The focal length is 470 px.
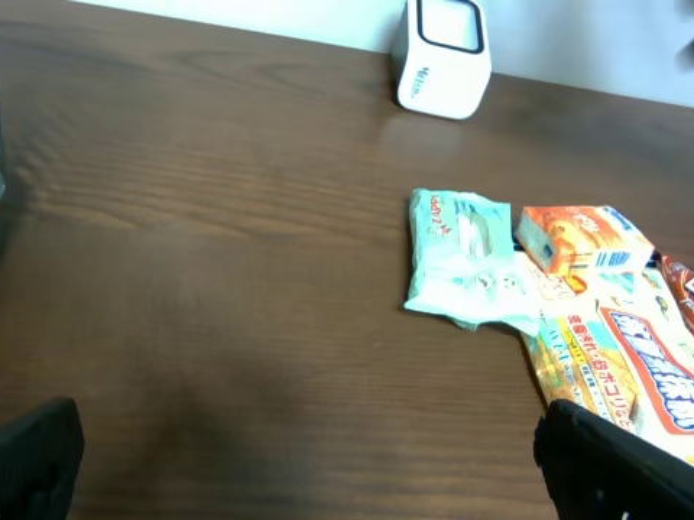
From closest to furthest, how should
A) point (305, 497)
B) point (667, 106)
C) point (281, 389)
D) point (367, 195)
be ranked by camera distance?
1. point (305, 497)
2. point (281, 389)
3. point (367, 195)
4. point (667, 106)

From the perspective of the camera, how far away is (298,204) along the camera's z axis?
1.151ft

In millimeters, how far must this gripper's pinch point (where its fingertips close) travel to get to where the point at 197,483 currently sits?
138

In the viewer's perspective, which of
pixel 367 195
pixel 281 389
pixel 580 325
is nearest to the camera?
pixel 281 389

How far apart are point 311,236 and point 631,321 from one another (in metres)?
0.209

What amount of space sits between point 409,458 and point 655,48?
2.224ft

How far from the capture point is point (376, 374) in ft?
0.883

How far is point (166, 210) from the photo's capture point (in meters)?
0.309

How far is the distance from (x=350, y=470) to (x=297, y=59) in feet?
1.432

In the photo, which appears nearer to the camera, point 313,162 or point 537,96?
point 313,162

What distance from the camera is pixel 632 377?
0.877 ft

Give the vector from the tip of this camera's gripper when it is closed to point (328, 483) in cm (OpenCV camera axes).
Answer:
(0.1, 7.1, 12.6)

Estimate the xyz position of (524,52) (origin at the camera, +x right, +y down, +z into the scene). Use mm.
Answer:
(230, -271, 632)

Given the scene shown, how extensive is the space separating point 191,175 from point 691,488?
0.331 metres

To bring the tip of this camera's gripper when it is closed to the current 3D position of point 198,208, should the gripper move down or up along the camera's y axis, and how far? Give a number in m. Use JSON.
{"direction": "up", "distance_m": 0.070}

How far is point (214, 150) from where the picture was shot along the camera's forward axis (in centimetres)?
36.7

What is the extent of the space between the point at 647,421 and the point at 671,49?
2.015ft

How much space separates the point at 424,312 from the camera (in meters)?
0.313

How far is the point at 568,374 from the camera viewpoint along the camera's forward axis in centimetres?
27.6

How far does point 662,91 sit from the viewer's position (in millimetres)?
708

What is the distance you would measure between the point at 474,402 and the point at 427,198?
0.482 ft

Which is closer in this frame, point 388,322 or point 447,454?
point 447,454

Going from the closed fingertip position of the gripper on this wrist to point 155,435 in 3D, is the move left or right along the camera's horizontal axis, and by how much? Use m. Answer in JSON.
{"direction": "left", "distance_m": 0.080}

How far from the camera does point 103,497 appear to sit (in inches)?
7.39

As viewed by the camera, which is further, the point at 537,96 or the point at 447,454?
the point at 537,96

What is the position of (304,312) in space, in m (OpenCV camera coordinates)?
(-0.026, 0.032, 0.284)

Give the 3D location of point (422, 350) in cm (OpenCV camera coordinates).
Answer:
(4.5, 5.5, 29.0)
